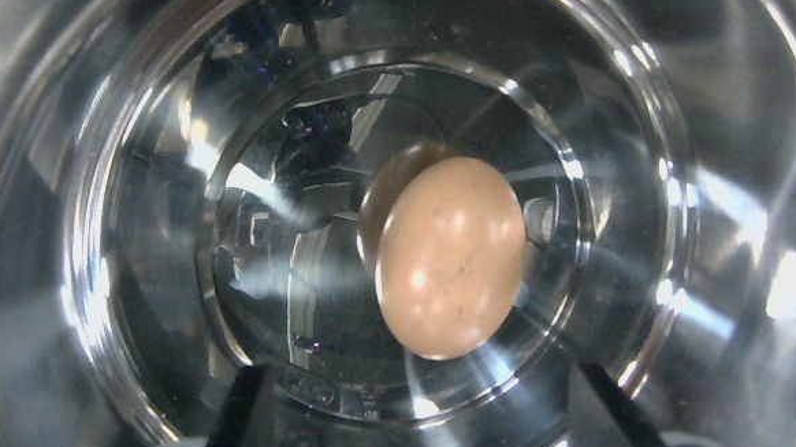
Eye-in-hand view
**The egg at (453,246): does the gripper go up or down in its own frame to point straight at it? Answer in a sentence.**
To aim directly at the egg at (453,246), the end effector must shift, in its own frame, up.

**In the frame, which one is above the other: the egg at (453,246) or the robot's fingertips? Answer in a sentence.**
In the frame, the egg at (453,246) is above the robot's fingertips.

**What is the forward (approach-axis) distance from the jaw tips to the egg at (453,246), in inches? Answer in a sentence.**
Moving straight along its axis, the tool tip reaches the level of the egg at (453,246) after 1.1 inches.

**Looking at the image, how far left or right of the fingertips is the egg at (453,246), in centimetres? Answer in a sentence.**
Laterally, the egg at (453,246) lies away from the gripper tips by 1.2 centimetres to the right.

